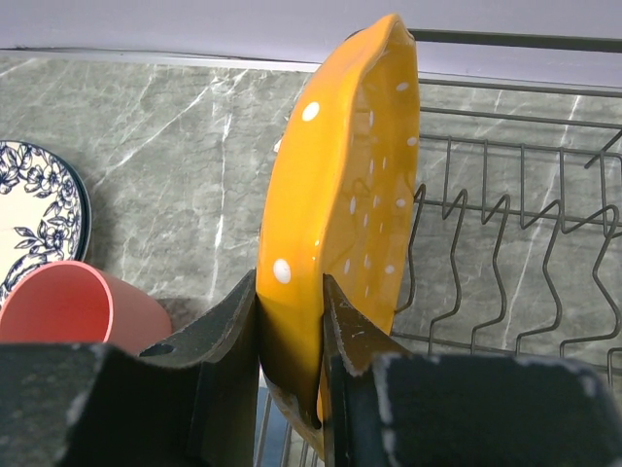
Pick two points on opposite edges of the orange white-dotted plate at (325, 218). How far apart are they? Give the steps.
True size ~ 12.3 cm
Edges: (302, 418), (370, 27)
Apparent size = sqrt((370 - 302)**2 + (418 - 27)**2) = 397 px
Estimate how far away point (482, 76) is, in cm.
36.8
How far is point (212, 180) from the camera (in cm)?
36.8
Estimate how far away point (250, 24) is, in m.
0.369
